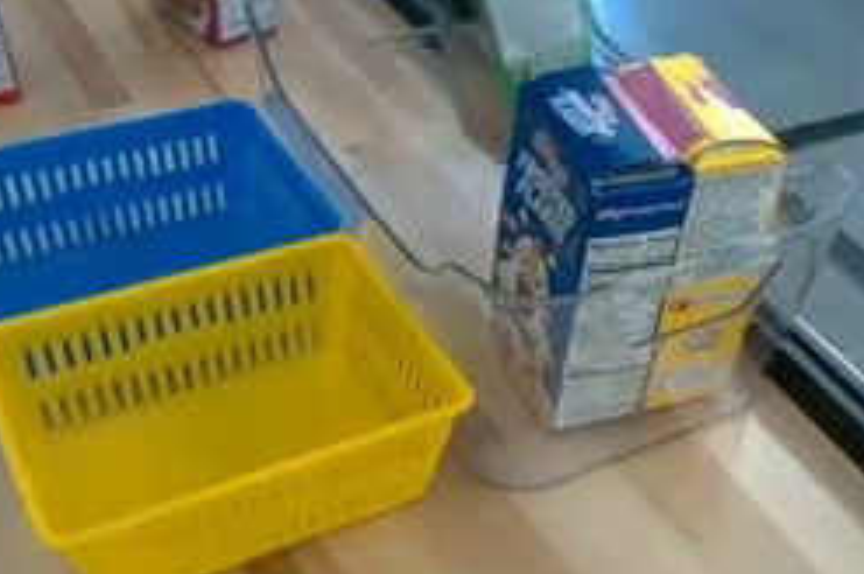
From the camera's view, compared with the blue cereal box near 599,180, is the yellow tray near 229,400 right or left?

left

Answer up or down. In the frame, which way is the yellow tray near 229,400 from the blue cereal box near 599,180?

down

